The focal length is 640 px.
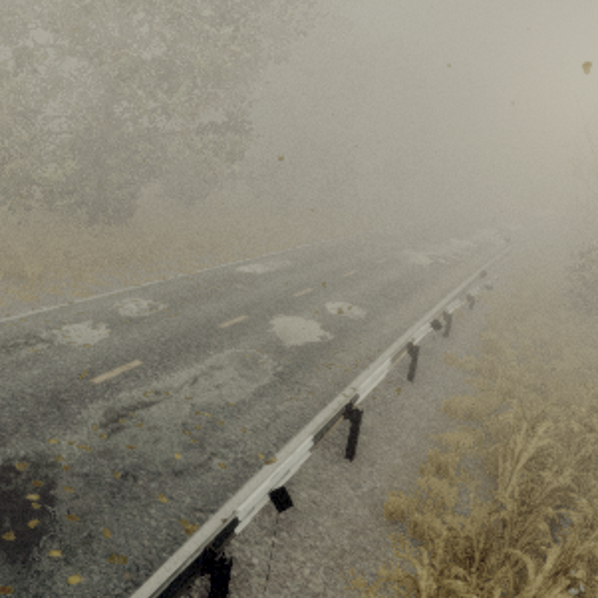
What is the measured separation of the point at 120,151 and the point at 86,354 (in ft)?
50.4

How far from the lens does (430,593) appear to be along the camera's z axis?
8.07 m

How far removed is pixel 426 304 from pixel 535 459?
11547mm

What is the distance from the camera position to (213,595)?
7.40m

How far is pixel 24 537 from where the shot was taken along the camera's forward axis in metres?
7.78

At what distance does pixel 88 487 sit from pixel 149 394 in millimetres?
3158

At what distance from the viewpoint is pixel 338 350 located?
672 inches

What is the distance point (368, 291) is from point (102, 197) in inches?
439

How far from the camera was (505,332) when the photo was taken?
21689mm

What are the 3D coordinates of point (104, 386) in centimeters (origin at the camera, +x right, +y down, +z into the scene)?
(-363, 157, 1187)

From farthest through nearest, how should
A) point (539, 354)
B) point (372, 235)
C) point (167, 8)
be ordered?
point (372, 235), point (539, 354), point (167, 8)

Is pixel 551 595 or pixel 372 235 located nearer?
pixel 551 595

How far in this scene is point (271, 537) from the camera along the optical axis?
947 centimetres

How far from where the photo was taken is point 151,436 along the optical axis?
10.7m

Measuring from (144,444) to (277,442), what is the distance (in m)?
2.43

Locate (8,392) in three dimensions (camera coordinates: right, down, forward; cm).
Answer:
(-500, 160, 1080)

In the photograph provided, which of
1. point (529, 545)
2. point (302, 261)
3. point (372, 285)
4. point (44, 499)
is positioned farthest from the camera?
point (302, 261)

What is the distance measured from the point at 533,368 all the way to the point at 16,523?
14.9 metres

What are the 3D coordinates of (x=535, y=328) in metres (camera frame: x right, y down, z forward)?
(7.34, 0.68, 22.55)

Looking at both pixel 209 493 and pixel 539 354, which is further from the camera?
pixel 539 354

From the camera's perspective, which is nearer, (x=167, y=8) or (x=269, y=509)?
(x=269, y=509)
